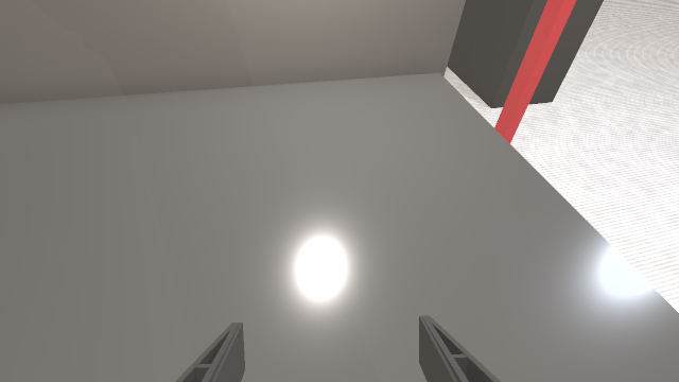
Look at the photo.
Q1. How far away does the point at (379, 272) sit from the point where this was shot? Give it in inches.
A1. 16.6 inches

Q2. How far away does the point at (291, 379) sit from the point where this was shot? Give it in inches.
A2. 13.2 inches

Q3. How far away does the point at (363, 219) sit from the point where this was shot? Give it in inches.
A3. 18.7 inches

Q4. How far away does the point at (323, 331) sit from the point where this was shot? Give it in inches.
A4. 14.5 inches

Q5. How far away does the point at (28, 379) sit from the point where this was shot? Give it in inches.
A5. 12.5 inches

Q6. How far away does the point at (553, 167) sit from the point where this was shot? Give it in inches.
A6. 68.8 inches

